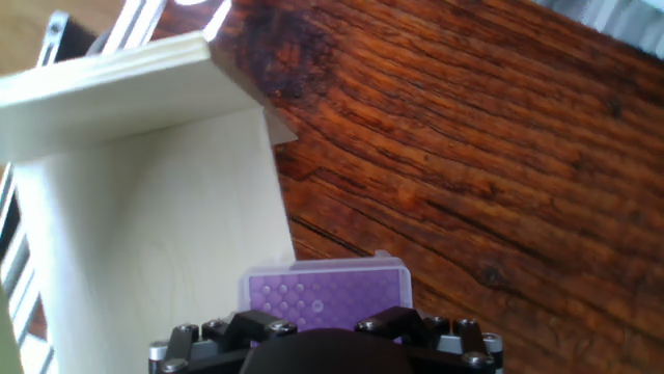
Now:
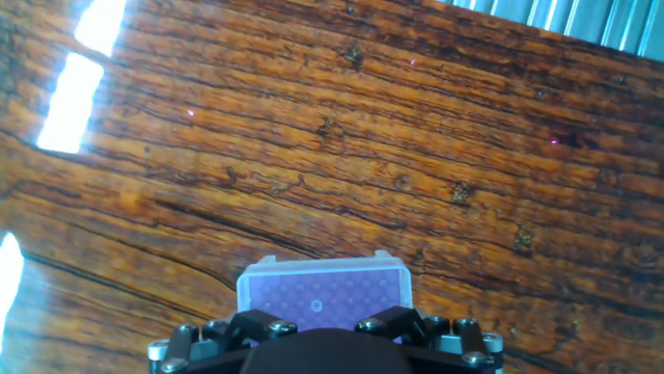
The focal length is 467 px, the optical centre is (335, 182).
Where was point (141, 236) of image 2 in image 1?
[410, 227]
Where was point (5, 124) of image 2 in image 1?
[314, 120]
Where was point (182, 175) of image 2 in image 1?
[451, 183]
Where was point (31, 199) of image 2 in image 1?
[326, 184]
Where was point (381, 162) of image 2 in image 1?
[622, 197]
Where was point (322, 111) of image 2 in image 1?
[579, 147]
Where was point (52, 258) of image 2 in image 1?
[334, 234]
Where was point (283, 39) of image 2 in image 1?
[557, 84]
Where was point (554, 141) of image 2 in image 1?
out of view
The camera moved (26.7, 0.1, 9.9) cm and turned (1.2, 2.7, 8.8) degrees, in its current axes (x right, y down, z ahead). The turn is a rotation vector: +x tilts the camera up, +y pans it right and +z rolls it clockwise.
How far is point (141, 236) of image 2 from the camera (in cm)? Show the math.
In image 1: (410, 227)
Lens distortion: small
Without the rotation = (410, 227) rotated by (-1.2, -2.7, -8.8) degrees = (394, 226)
Parallax in x = 394 − 141 = 253 px
Pixels from centre = 394 − 335 = 59 px
Depth = (focal length × move right − pixels from centre × move ahead) ÷ parallax = (467 × 26.7 − 59 × 9.9) ÷ 253 = (12468.9 − 584.1) ÷ 253 = 11884.8 ÷ 253 = 47.0 cm
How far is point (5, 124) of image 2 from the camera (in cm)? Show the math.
In image 1: (314, 120)
Lens distortion: small
Without the rotation = (314, 120) rotated by (-1.2, -2.7, -8.8) degrees = (284, 135)
Parallax in x = 284 − 5 = 279 px
Pixels from centre = 284 − 335 = -51 px
Depth = (focal length × move right − pixels from centre × move ahead) ÷ parallax = (467 × 26.7 − (-51) × 9.9) ÷ 279 = (12468.9 − (-504.9)) ÷ 279 = 12973.8 ÷ 279 = 46.5 cm
